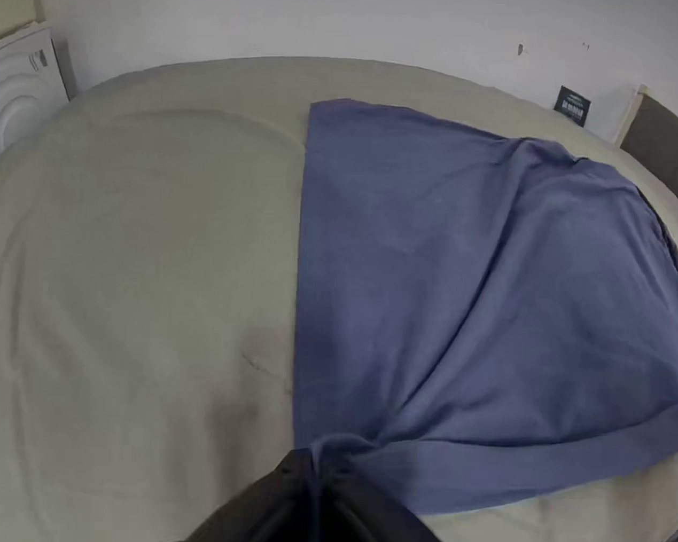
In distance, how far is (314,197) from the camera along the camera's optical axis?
241mm

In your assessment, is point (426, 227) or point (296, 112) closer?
point (426, 227)

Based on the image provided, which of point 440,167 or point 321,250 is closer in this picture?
point 321,250

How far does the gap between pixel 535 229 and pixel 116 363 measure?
0.34m

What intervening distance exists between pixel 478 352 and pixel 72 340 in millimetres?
265

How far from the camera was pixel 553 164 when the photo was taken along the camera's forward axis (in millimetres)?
338

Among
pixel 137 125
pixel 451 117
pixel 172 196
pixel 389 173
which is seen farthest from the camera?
pixel 451 117

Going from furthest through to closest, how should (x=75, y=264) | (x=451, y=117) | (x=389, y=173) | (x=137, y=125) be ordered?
1. (x=451, y=117)
2. (x=137, y=125)
3. (x=389, y=173)
4. (x=75, y=264)

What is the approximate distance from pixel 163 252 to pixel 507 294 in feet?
0.82

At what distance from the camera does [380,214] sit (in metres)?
0.24

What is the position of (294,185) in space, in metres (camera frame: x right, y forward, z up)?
(-0.036, 0.249, 0.073)

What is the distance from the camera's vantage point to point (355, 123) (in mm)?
328

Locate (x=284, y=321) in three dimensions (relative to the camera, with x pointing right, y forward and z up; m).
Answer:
(-0.031, 0.170, -0.029)

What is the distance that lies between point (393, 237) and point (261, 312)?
0.11m

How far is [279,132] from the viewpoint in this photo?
315mm

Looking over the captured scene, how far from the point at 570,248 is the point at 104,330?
38.7 centimetres

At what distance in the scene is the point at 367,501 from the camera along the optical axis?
0.218 ft

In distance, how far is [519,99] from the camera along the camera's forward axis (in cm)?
82.6

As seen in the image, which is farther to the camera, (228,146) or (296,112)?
(296,112)

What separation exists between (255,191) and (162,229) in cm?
8.0

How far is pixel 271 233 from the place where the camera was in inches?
8.31

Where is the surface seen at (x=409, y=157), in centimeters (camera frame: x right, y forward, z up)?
(7.2, 29.5, 11.7)

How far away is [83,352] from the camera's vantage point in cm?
14.0
